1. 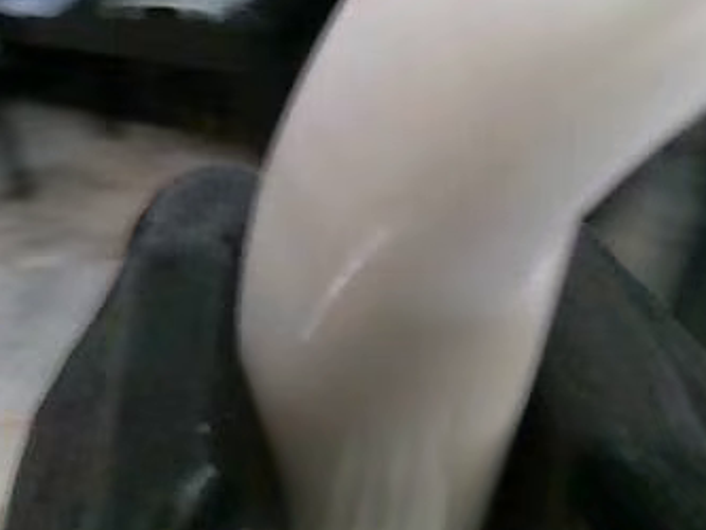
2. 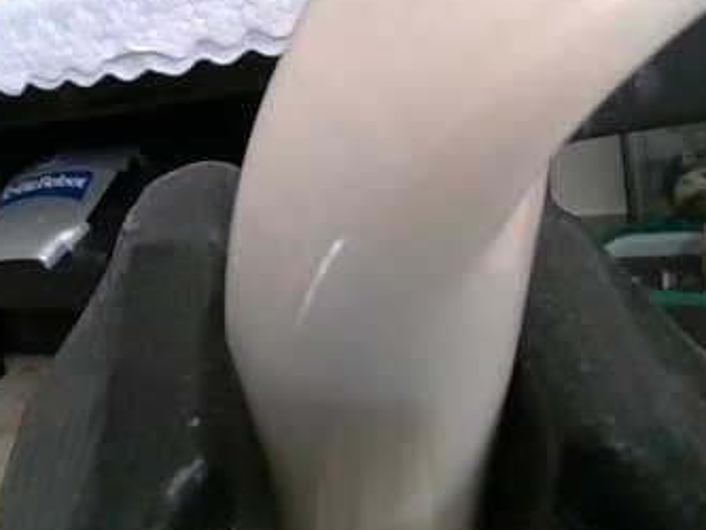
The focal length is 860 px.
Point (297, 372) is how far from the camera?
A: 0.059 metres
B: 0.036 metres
A: 0.059 metres

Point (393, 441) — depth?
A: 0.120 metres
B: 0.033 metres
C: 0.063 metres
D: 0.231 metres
C: 0.063 metres

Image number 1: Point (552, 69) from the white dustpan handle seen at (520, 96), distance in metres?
0.003 metres

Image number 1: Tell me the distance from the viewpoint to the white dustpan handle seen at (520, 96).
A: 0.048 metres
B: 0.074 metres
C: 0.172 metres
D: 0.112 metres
B: 0.074 metres

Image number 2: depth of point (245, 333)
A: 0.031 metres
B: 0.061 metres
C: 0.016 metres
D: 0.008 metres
B: 0.061 metres

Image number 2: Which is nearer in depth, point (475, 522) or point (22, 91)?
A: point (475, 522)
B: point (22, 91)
A: point (475, 522)

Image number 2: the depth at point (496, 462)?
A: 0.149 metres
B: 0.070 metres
B: 0.070 metres

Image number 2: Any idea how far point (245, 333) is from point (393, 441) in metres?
0.013 metres

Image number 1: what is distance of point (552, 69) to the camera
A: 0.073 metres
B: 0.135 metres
A: 0.073 metres

